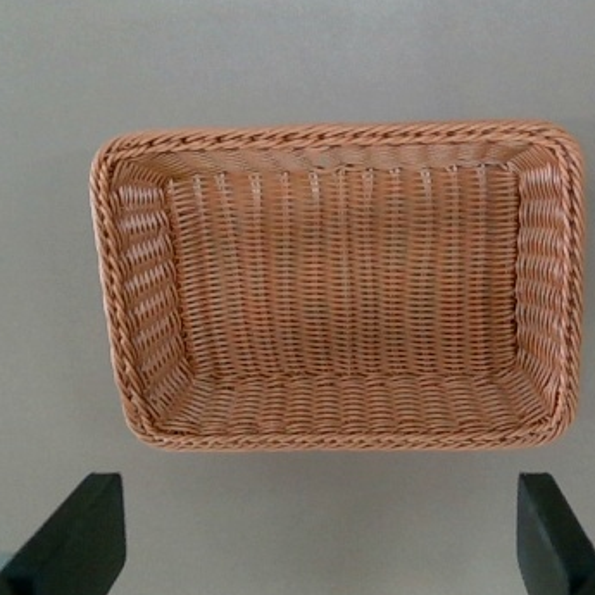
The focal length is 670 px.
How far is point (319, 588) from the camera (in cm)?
59.2
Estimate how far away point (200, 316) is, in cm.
54.2
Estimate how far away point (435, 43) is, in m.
0.491
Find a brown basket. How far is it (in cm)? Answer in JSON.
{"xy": [318, 287], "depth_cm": 53.4}
